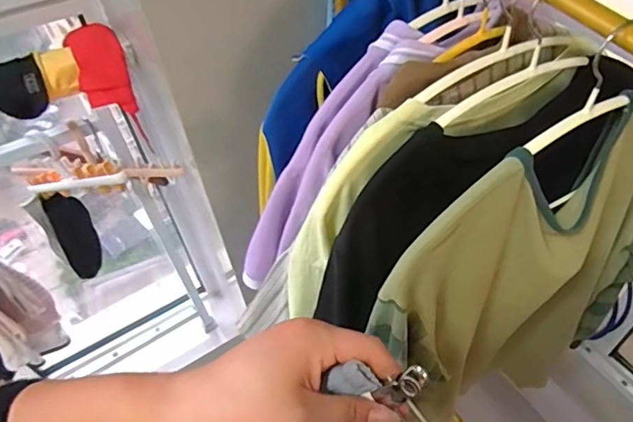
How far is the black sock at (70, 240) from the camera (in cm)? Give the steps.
Edges: (58, 193), (94, 277)
True size ≈ 20.4 cm
Size in pixels = √((94 − 58)² + (277 − 193)²) = 91 px
Focal length ≈ 500 px
Distance = focal length × true size ÷ size in pixels = 500 × 20.4 ÷ 91 = 112.1 cm
